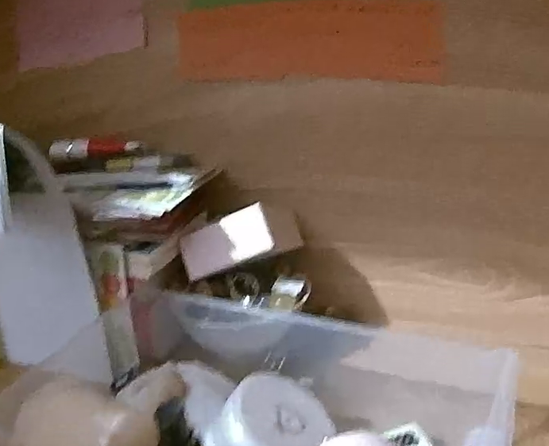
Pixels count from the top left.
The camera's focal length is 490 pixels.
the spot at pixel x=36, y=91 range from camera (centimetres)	43.8
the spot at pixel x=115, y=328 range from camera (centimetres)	31.8
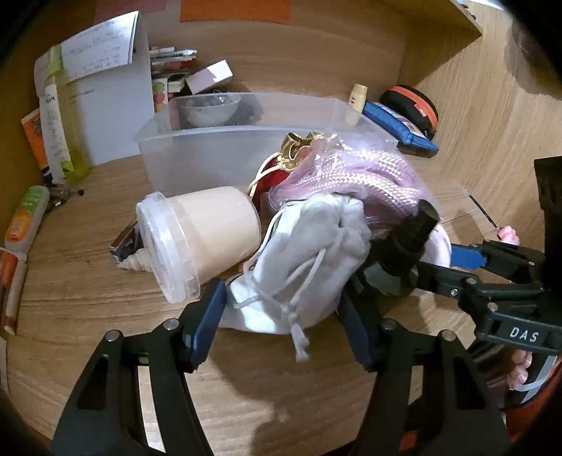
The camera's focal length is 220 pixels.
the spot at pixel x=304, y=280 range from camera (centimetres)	9.2
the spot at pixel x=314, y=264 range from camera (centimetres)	8.9
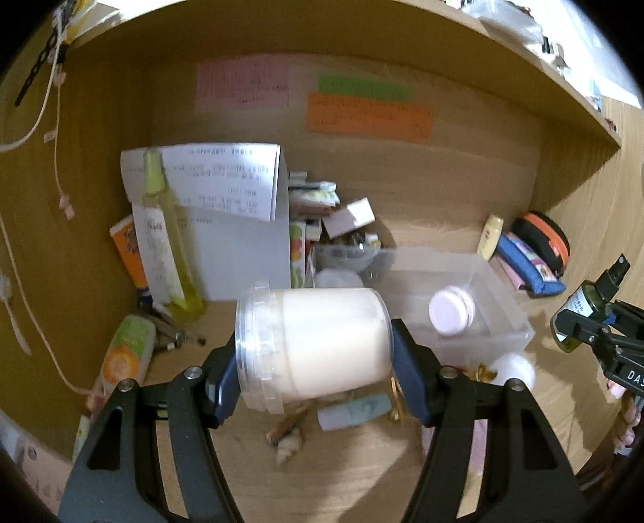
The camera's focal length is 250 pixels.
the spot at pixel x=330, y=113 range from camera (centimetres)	32.4
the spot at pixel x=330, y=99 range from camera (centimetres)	31.0
